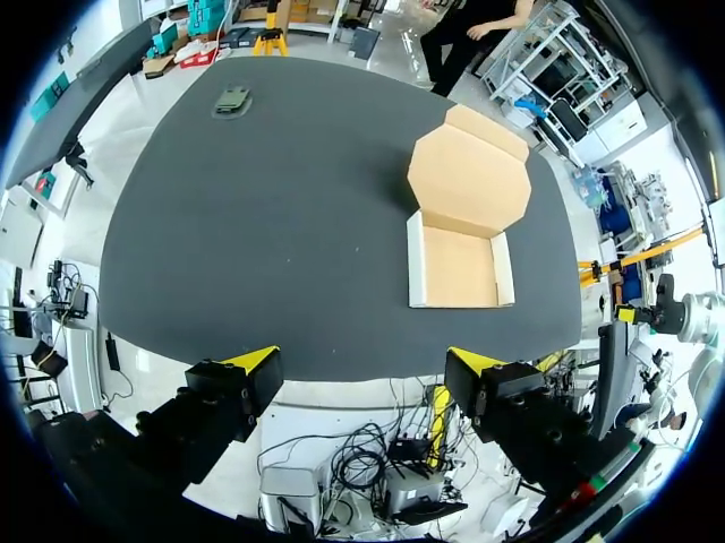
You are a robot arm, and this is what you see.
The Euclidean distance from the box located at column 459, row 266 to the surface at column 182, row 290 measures 0.435 meters.
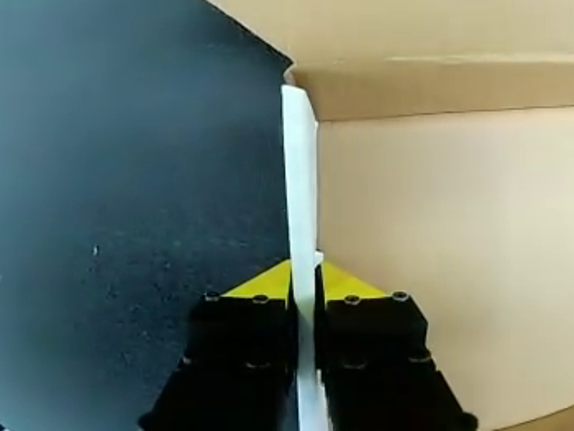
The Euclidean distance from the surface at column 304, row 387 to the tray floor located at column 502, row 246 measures 0.084 meters.
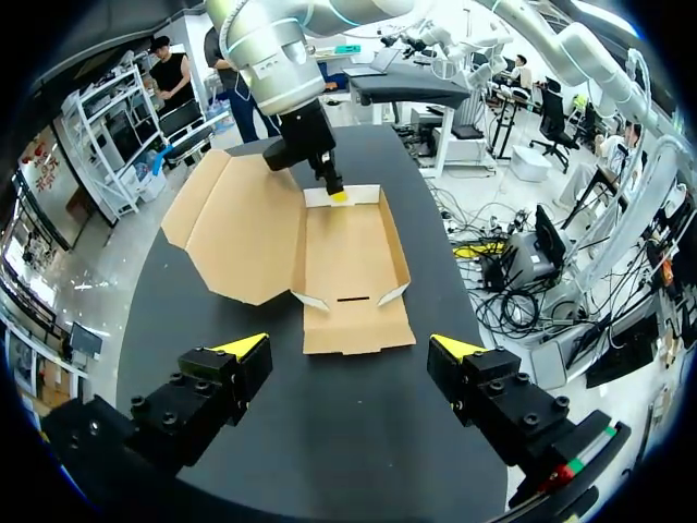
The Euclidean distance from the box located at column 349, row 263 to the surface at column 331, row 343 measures 0.133 meters.
